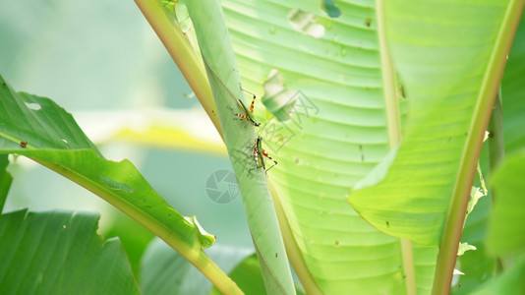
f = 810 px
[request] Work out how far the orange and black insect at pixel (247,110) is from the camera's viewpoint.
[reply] 65.4 cm
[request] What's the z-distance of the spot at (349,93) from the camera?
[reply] 80.6 cm
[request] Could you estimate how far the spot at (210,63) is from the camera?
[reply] 65.1 cm
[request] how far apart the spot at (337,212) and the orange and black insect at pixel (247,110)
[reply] 20.8 cm
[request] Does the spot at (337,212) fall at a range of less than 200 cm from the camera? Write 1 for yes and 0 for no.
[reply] 1
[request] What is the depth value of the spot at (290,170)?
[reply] 82.2 cm
